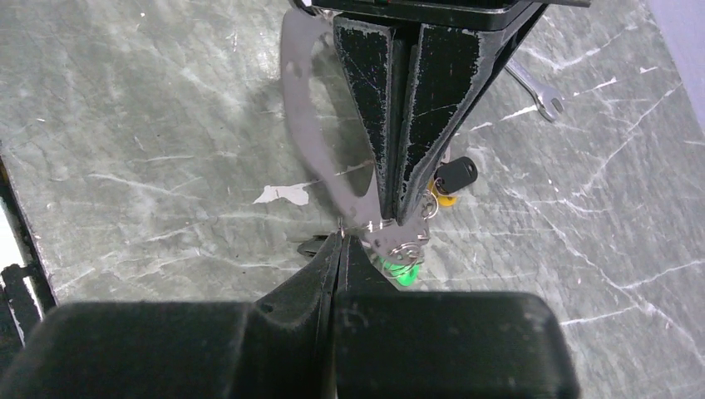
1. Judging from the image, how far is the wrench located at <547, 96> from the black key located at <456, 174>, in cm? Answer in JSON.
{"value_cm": 15.3}
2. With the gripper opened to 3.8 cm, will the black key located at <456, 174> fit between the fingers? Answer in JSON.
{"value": true}
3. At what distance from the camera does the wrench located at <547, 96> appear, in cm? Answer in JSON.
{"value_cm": 35.0}
